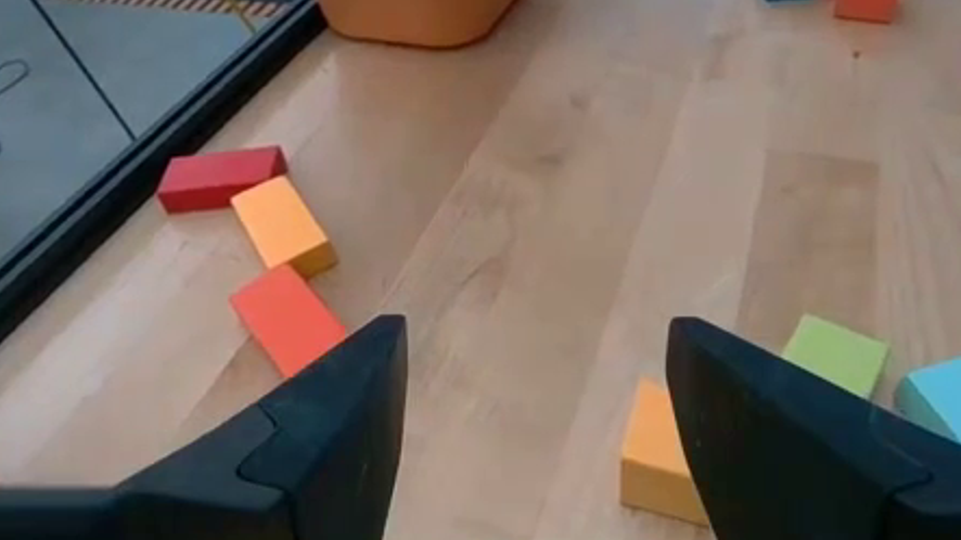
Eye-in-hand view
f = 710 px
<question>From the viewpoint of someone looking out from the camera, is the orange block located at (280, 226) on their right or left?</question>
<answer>Left.</answer>
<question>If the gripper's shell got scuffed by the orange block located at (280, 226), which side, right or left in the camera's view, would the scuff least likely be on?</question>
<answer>Right.</answer>
